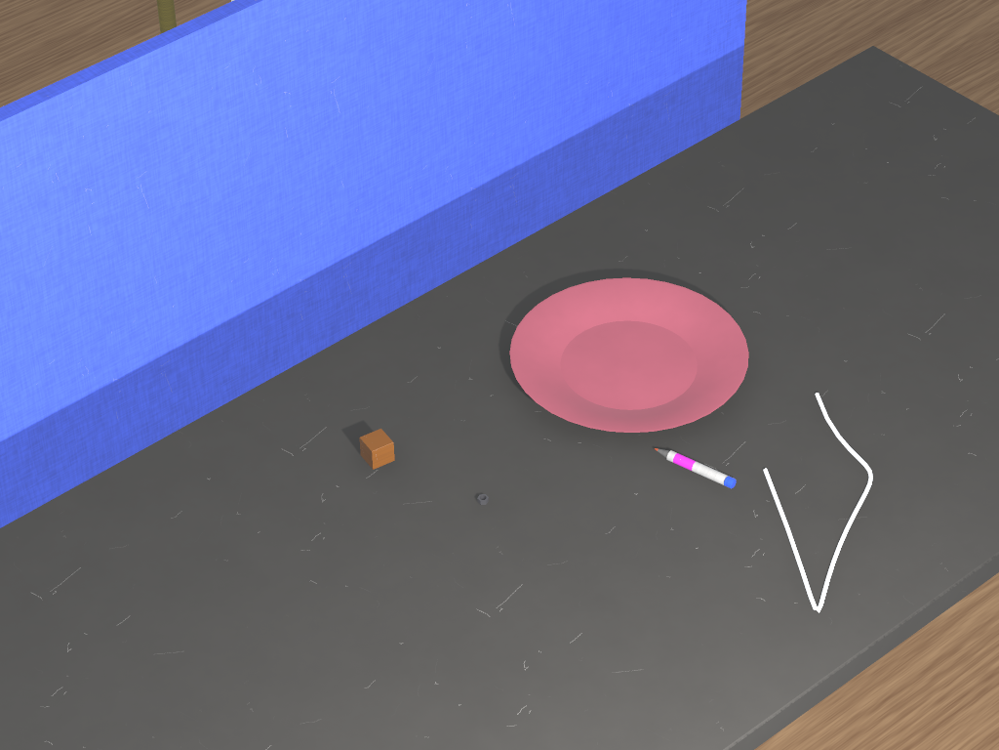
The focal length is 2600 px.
> Which has the lower depth value, the pen at column 698, row 468 or point column 359, row 319?
[A] the pen at column 698, row 468 [B] point column 359, row 319
[A] the pen at column 698, row 468
> Compare the depth of the block at column 377, row 448 and point column 201, row 403. Which is farther?
[A] point column 201, row 403 [B] the block at column 377, row 448
[A] point column 201, row 403
> Estimate the real-world distance between point column 418, row 145 and the block at column 377, row 448.
[A] 0.08 m [B] 0.55 m [C] 0.29 m [D] 0.15 m
[B] 0.55 m
> Estimate how far from the lens point column 664, row 412 is.
[A] 1.14 m [B] 2.58 m [C] 1.72 m
[B] 2.58 m
> From the camera's point of view, is the plate at column 629, row 354 more than 1.7 m away?
[A] No [B] Yes
[B] Yes
> Is the gap between the camera and point column 418, row 145 smaller than 7 m?
[A] No [B] Yes
[B] Yes
